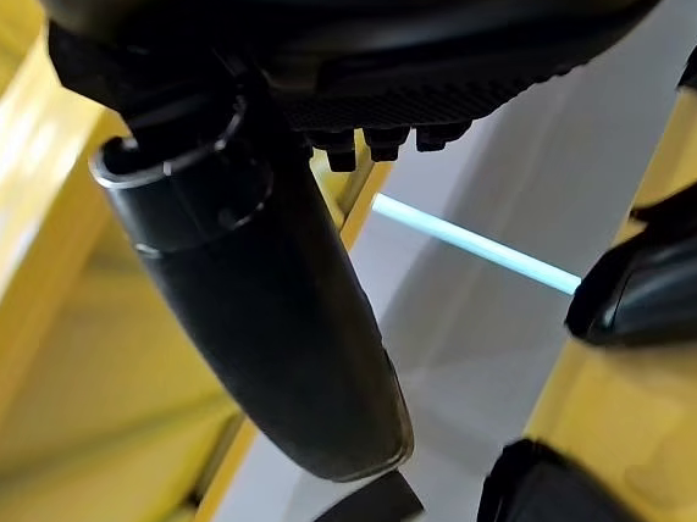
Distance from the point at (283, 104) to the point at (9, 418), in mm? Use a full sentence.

The direct distance between the point at (9, 418) and the point at (283, 104) works out to 166 millimetres.

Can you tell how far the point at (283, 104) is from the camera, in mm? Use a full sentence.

Seen from the camera, the point at (283, 104) lies at a depth of 65 millimetres.

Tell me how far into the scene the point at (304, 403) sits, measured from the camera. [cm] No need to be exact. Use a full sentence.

Measured from the camera, the point at (304, 403) is 9 centimetres away.

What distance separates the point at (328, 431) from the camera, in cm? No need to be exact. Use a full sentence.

Seen from the camera, the point at (328, 431) lies at a depth of 10 centimetres.

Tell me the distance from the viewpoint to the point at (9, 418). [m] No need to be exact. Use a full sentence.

Looking through the camera, the point at (9, 418) is about 0.14 metres away.

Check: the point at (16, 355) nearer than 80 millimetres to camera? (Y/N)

N

